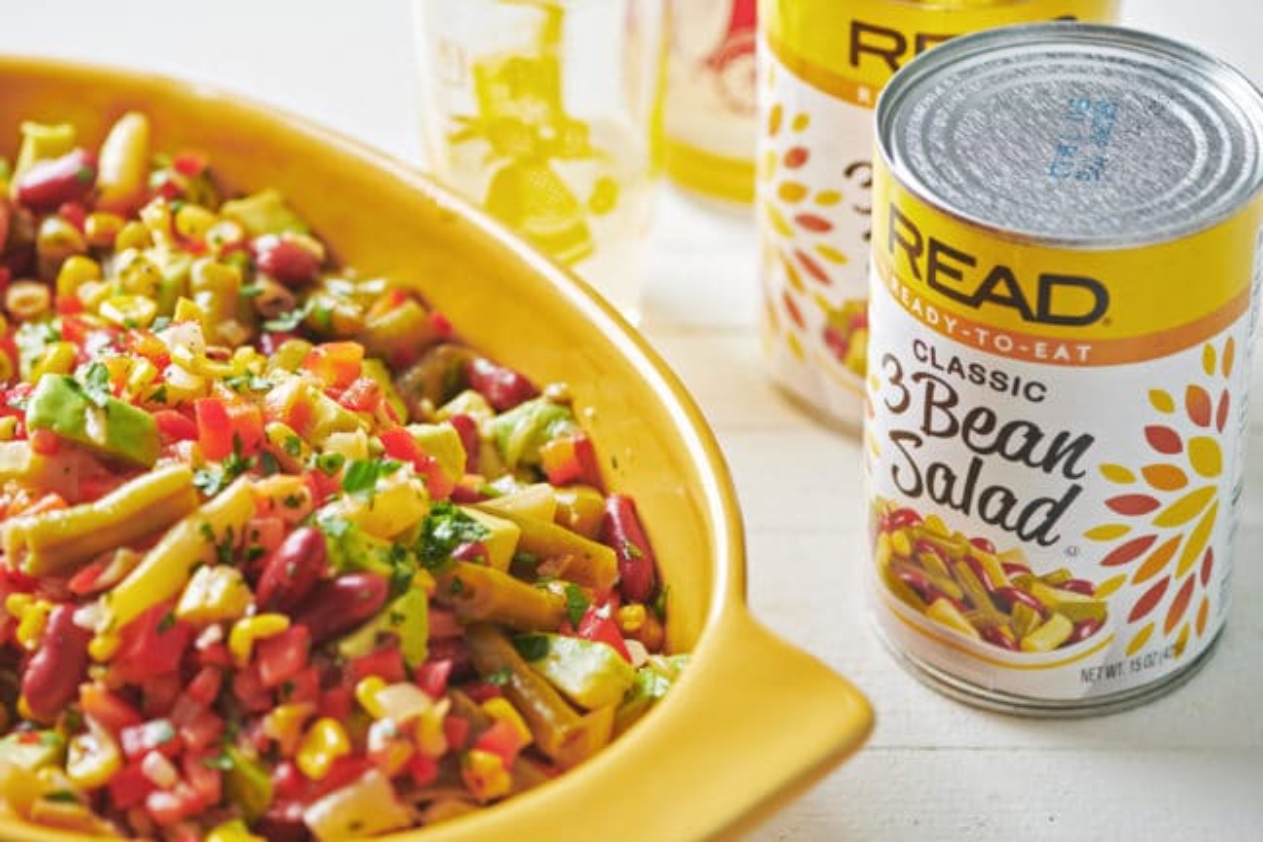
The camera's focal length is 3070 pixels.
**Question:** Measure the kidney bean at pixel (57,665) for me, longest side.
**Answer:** 0.020m

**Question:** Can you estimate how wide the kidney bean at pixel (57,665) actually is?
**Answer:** 0.009m

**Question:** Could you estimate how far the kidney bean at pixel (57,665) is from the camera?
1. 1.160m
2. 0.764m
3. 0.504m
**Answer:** 3. 0.504m

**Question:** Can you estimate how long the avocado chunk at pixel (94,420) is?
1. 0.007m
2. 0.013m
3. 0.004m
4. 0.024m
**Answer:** 4. 0.024m

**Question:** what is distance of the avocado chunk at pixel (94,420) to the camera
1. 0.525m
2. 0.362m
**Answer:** 1. 0.525m

